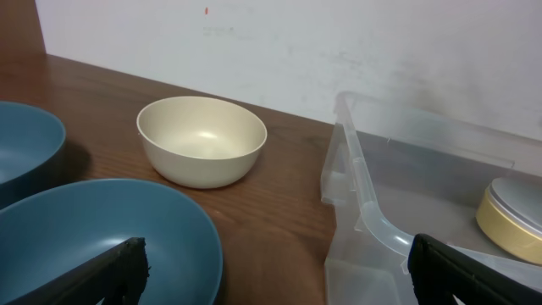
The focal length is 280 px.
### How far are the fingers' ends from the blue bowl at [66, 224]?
Approximately 9.2 in.

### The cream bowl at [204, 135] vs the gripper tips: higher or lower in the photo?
Higher.

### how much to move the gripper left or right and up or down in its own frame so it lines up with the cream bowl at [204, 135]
Left 4.3 in / down 3.8 in.

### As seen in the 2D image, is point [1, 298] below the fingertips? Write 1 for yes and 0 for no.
1.

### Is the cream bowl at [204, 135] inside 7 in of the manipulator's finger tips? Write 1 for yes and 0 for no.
0

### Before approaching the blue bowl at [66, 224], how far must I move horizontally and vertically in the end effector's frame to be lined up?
Left 7.2 in / down 3.5 in.

